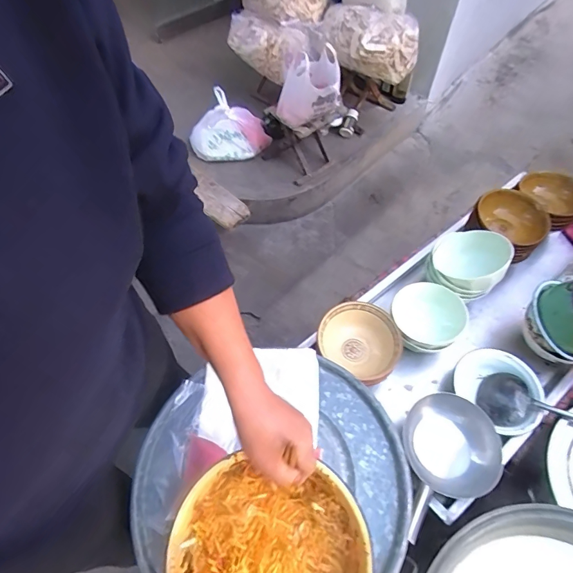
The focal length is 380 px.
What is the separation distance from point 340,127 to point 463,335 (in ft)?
3.542

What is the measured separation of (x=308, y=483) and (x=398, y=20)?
1633 millimetres

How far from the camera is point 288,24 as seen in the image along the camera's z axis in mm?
1466

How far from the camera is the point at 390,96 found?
187.0 cm

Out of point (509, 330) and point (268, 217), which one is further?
point (268, 217)

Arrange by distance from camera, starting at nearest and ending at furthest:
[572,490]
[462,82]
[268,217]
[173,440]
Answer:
[173,440] → [572,490] → [268,217] → [462,82]

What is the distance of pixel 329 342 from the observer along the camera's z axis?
0.957 meters

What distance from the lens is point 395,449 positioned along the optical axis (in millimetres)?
627

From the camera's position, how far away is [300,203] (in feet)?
5.162

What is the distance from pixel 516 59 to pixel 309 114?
1383 mm

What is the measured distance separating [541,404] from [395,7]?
1442mm

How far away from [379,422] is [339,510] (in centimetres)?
17.7

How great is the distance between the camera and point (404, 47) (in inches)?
55.31

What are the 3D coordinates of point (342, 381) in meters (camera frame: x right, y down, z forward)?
(0.099, 0.169, 0.683)

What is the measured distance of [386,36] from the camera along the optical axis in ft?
4.623

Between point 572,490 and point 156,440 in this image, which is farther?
point 572,490

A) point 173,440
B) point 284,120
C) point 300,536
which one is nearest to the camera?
point 300,536

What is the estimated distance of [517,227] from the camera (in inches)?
40.38

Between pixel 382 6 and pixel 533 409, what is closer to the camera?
pixel 533 409

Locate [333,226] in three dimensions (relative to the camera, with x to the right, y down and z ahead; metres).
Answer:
(0.202, -0.260, 1.662)

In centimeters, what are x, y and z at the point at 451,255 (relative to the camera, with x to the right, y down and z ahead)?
(49.3, -9.1, 114.7)

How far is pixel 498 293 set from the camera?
1.116m

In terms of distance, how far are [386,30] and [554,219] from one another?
2.981 ft
